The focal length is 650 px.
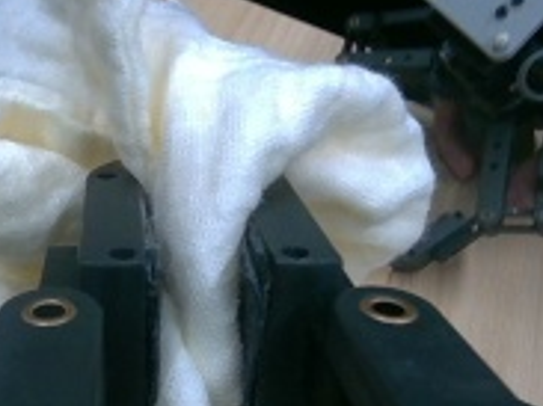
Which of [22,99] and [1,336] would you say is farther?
[22,99]

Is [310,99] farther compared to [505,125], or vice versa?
[505,125]

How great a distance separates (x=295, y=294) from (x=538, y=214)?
256 mm

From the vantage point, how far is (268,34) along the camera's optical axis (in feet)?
1.460

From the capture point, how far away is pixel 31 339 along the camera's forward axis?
6.5cm

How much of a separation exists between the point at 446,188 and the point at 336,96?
0.290m

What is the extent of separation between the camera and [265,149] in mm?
100

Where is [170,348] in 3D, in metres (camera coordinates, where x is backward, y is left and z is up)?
(-0.093, 0.015, -0.021)

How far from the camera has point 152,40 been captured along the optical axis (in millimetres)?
106

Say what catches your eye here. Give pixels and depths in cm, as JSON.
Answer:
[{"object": "cloth", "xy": [188, 146], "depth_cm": 9.8}]

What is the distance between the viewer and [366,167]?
114 millimetres

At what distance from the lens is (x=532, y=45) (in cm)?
29.2

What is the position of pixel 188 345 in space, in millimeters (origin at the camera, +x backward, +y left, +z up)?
(-94, 12, -21)

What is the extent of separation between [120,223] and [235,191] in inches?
0.72

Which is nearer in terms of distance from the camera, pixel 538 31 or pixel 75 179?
pixel 75 179

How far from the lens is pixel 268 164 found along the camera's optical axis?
100mm

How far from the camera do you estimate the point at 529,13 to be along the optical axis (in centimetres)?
28.2

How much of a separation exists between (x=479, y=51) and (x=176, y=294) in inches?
9.60
